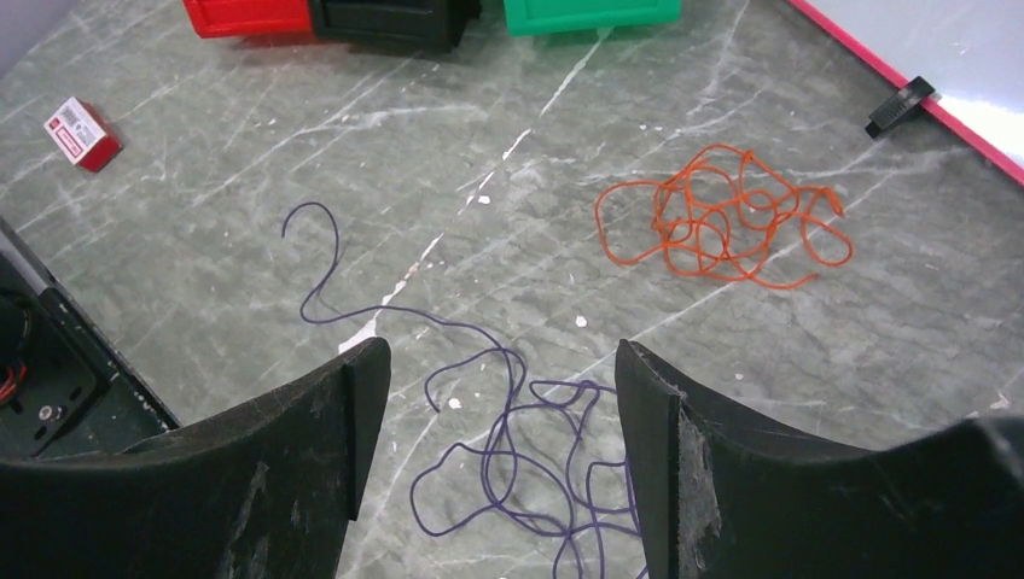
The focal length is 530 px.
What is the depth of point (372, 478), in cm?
32.7
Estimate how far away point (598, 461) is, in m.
0.30
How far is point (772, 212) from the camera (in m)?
0.33
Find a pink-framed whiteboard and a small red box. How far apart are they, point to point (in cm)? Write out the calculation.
Pink-framed whiteboard: at (947, 41), depth ≈ 29.6 cm
Small red box: at (76, 127), depth ≈ 45.4 cm
Difference across the image ≈ 63.4 cm
Depth difference = 45.4 − 29.6 = 15.8 cm
Distance = √(difference across the image² + depth difference²) = √(63.4² + 15.8²) = 65.3 cm
